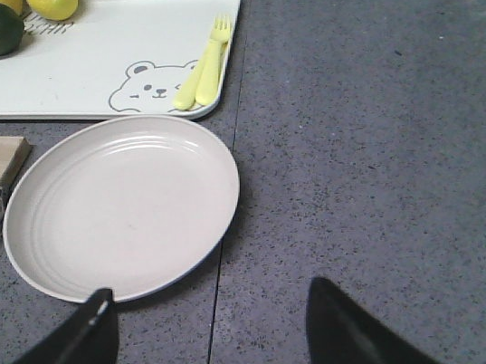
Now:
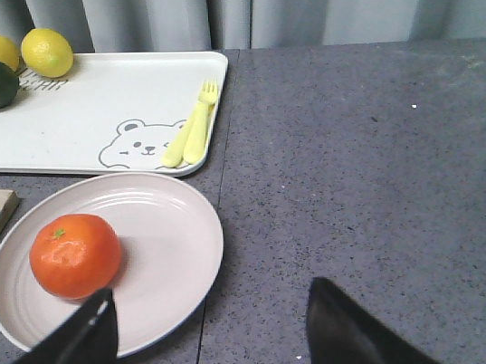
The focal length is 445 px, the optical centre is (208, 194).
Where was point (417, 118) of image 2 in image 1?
[444, 50]
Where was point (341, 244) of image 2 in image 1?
[362, 183]
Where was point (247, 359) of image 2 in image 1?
[265, 298]
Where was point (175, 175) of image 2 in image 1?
[187, 117]
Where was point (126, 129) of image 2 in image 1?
[135, 71]
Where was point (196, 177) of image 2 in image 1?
[210, 120]
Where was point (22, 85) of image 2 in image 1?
[27, 30]
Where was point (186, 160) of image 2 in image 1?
[199, 102]
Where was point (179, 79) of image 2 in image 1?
[189, 17]
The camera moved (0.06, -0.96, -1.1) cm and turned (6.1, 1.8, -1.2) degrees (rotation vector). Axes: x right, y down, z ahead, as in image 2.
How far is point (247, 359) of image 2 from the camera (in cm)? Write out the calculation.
Match in image 1: (265, 298)
Lens distortion: small
Without the rotation = (265, 298) rotated by (-6.1, -1.8, 1.2) degrees = (250, 350)
Parallax in y = 350 - 359 = -9 px, too small to triangulate
Estimated depth: about 32.5 cm
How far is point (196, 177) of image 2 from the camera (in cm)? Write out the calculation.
Match in image 1: (210, 120)
Lens distortion: small
Without the rotation = (210, 120) rotated by (-6.1, -1.8, 1.2) degrees = (197, 168)
Parallax in y = 168 - 177 = -9 px, too small to triangulate
Estimated depth: about 47.6 cm
